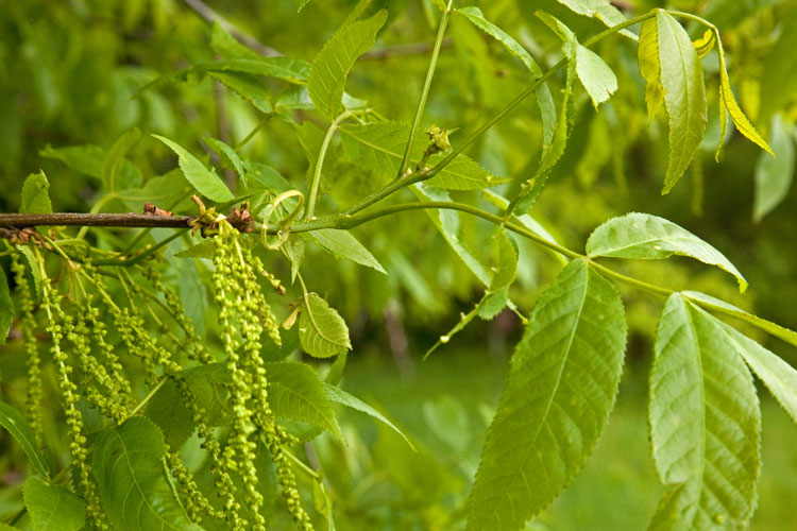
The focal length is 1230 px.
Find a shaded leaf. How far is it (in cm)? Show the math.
Position in the image: (655, 242)
Opposite edges: (593, 232), (746, 280)
Size in pixels = √((746 − 593)² + (280 − 232)²) = 160 px
True size ≈ 6.5 cm
Distance from the camera = focal length × true size / size in pixels = 1230 × 6.5 / 160 = 50.0 cm
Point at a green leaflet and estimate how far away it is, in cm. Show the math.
Position in the image: (681, 96)
Opposite edges: (671, 189), (675, 19)
Size in pixels = √((675 − 671)² + (189 − 19)²) = 170 px
True size ≈ 6.7 cm
Distance from the camera = focal length × true size / size in pixels = 1230 × 6.7 / 170 = 48.5 cm
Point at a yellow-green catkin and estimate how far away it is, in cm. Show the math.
Position in the image: (30, 348)
Opposite edges: (15, 253), (40, 442)
Size in pixels = √((40 − 15)² + (442 − 253)²) = 191 px
True size ≈ 8.2 cm
Distance from the camera = focal length × true size / size in pixels = 1230 × 8.2 / 191 = 52.8 cm
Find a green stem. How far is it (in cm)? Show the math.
Position in the image: (321, 164)
Opposite edges: (304, 218), (342, 113)
Size in pixels = √((342 − 304)² + (218 − 113)²) = 112 px
True size ≈ 4.6 cm
Distance from the camera = focal length × true size / size in pixels = 1230 × 4.6 / 112 = 50.5 cm
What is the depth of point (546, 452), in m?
0.44
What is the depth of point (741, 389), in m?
0.45
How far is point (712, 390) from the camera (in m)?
0.45
